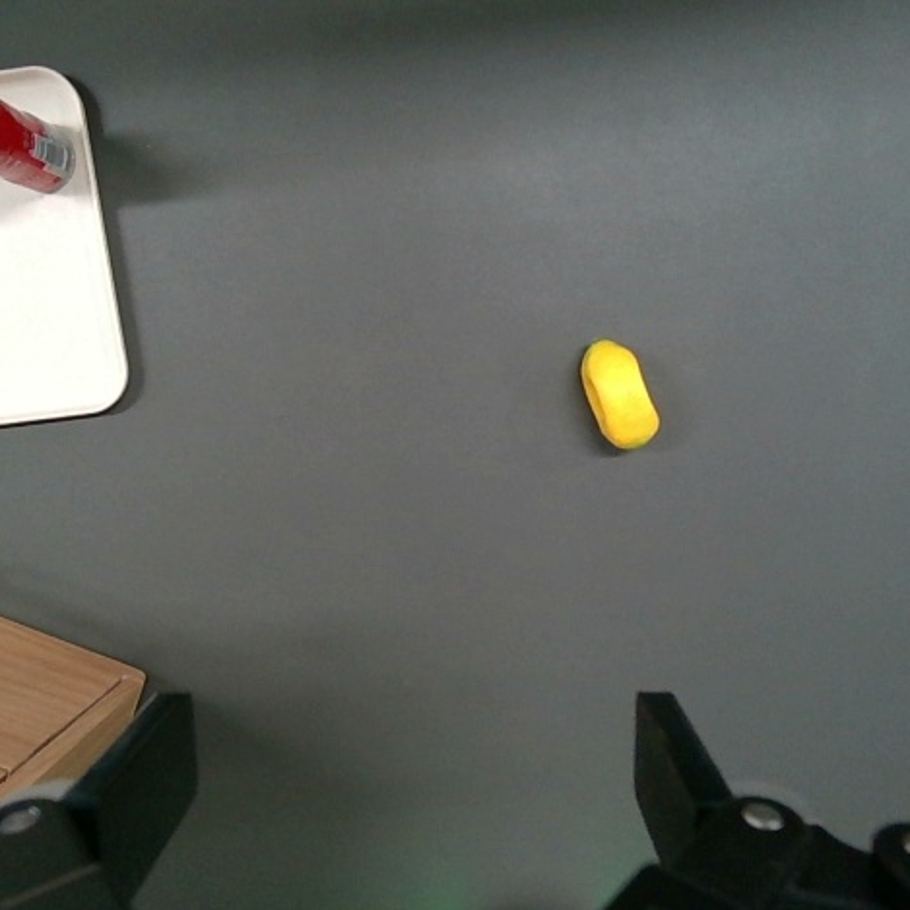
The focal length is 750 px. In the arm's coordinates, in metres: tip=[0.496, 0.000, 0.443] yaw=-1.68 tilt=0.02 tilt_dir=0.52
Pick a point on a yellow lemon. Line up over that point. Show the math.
Yellow lemon: at (619, 394)
Where the gripper would land: (452, 456)
Error right in the picture ≈ 0.124 m
Error up in the picture ≈ 0.049 m
Picture right, in the arm's axes = (cos(yaw), sin(yaw)) = (cos(-1.68), sin(-1.68)) = (-0.109, -0.994)
Picture up, in the arm's axes = (-sin(yaw), cos(yaw)) = (0.994, -0.109)
Move = error right * picture right + error up * picture up = 0.124 * (-0.109, -0.994) + 0.049 * (0.994, -0.109) = (0.035, -0.129) m
New position = tip + move = (0.496, 0.000) + (0.035, -0.129) = (0.531, -0.129) m
Distance to move = sqrt(0.035^2 + (-0.129)^2) = 0.134 m
Lined up already (within 0.02 m)? 0.134 >= 0.02, so no
